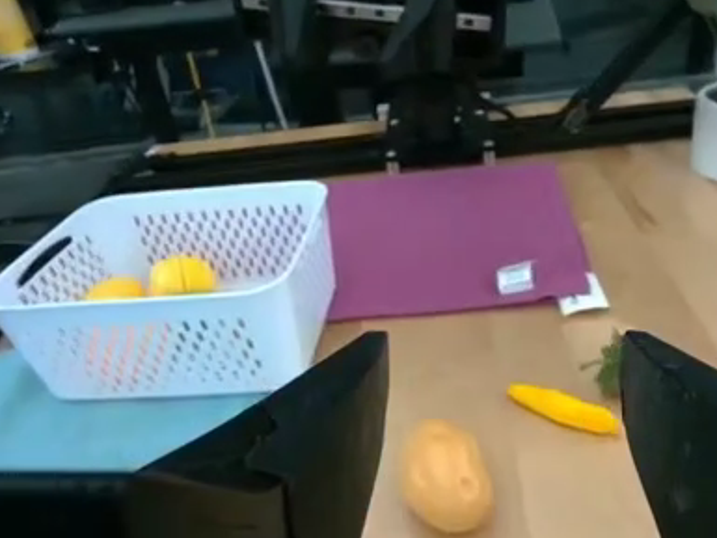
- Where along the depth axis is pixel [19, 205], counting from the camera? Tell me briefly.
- The z-distance from the camera to pixel [19, 205] is 2918mm.
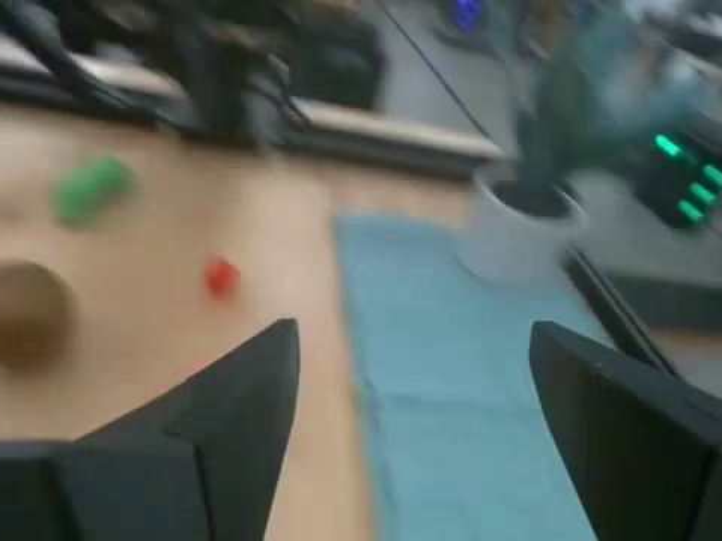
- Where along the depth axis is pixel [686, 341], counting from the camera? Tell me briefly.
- The z-distance from the camera to pixel [686, 341] is 1964mm.
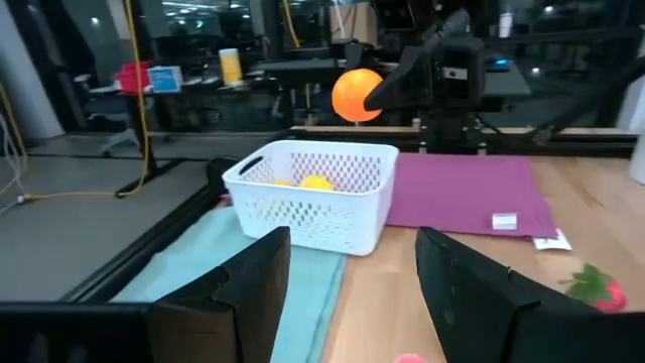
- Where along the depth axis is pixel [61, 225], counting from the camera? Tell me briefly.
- The z-distance from the camera to pixel [61, 225] is 2094mm.
